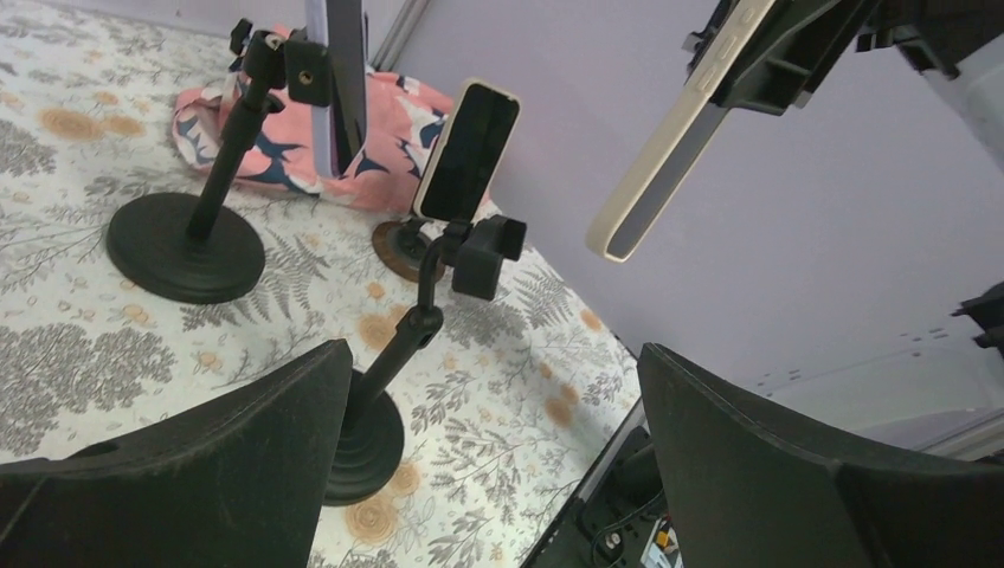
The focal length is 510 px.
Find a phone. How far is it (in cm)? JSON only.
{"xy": [469, 148], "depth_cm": 52.4}
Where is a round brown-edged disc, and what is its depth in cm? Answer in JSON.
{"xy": [403, 260], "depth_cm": 56.7}
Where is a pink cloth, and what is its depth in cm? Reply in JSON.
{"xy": [409, 107], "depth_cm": 66.2}
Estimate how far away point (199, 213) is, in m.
0.390
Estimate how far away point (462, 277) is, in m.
0.258
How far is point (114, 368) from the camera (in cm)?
32.6
